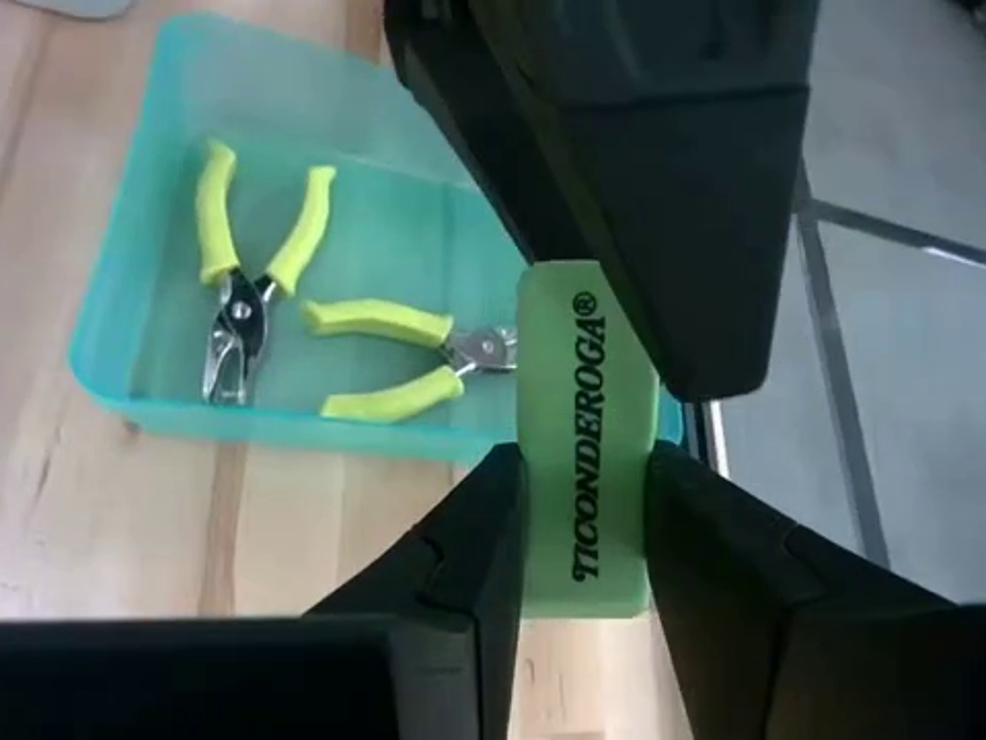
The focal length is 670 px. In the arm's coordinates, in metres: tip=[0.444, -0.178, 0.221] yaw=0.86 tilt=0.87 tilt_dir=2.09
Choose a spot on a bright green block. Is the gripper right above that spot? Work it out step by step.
Bright green block: at (584, 412)
Going straight down, the gripper lands at: (594, 480)
Error right in the image ≈ -0.007 m
Error up in the image ≈ 0.007 m
Image right, in the arm's axes = (cos(yaw), sin(yaw)) = (cos(0.86), sin(0.86)) = (0.652, 0.758)
Image up, in the arm's axes = (-sin(yaw), cos(yaw)) = (-0.758, 0.652)
Move = error right × image right + error up × image up = -0.007 × (0.652, 0.758) + 0.007 × (-0.758, 0.652) = (-0.010, -0.001) m
New position = tip + move = (0.444, -0.178) + (-0.010, -0.001) = (0.434, -0.179) m
Length of the move = √((-0.010)² + (-0.001)²) = 0.010 m
Lined up (within 0.02 m)? 0.010 < 0.02, so yes
